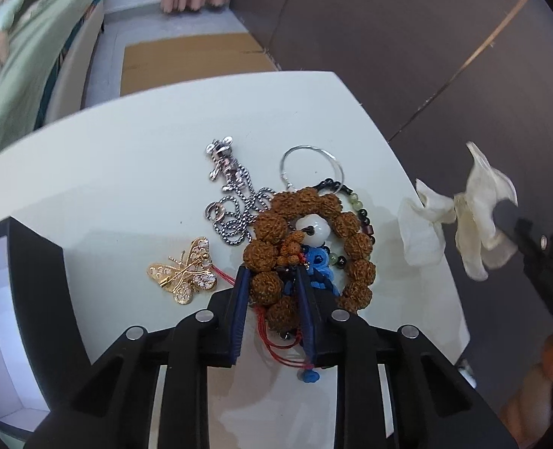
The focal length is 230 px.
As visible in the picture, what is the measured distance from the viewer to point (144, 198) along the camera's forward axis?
135 millimetres

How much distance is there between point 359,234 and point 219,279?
9.3 cm

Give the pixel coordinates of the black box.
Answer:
[40, 274]

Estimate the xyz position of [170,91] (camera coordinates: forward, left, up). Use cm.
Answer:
(16.7, 9.4, 11.8)

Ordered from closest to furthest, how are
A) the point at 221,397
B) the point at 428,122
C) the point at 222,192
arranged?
the point at 221,397, the point at 222,192, the point at 428,122

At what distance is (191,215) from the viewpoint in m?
0.142

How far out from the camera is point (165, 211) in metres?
0.137

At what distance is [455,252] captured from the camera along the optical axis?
1.540ft

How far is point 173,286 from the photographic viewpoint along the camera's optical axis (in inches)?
4.90

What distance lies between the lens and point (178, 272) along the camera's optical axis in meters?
0.128

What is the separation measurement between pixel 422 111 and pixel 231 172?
1.787ft

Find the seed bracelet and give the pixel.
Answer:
(308, 252)

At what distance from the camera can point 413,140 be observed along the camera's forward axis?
0.500m

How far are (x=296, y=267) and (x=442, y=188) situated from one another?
1.801ft

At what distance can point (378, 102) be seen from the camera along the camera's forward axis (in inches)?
21.72

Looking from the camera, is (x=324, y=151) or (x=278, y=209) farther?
(x=324, y=151)

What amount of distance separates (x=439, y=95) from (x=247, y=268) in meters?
0.578

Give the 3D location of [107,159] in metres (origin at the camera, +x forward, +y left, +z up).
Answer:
(0.133, 0.124, 0.046)

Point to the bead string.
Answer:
(361,214)

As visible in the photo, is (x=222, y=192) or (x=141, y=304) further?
(x=222, y=192)
